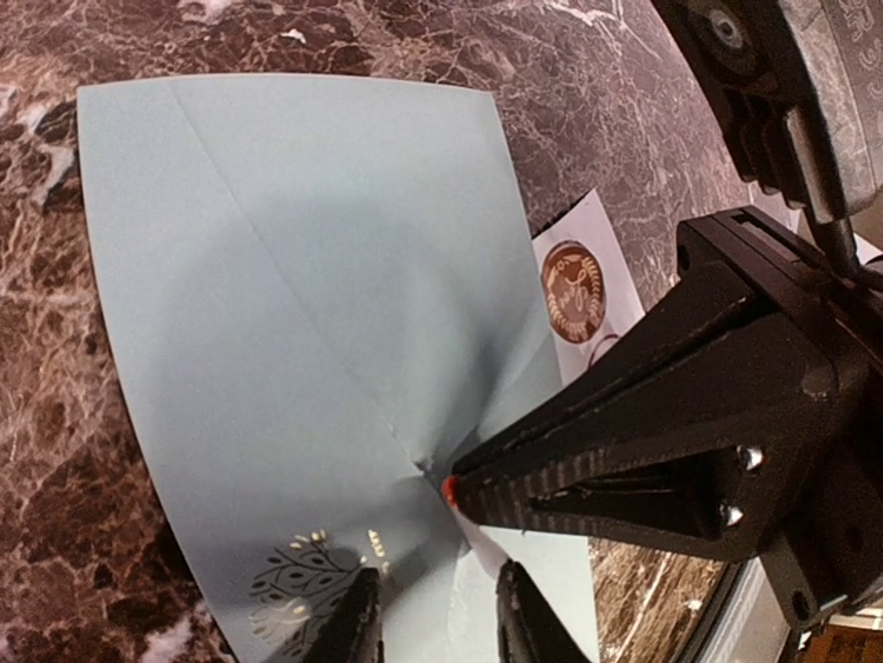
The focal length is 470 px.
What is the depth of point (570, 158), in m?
0.153
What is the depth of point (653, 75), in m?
0.215
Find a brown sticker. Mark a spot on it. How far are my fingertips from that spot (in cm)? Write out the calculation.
Where the fingertips would meet: pixel (441, 584), depth ≈ 9.2 cm
Brown sticker: pixel (571, 270), depth ≈ 14.7 cm
Forward = object depth - fingertip depth = 14.7 - 9.2 = 5.5 cm
Right of the fingertips ≈ 4.3 cm
Down from the fingertips ≈ -7.4 cm
Distance = √(forward² + right² + down²) = √(5.5² + 4.3² + (-7.4)²) = 10.2 cm
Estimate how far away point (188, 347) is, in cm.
7.7
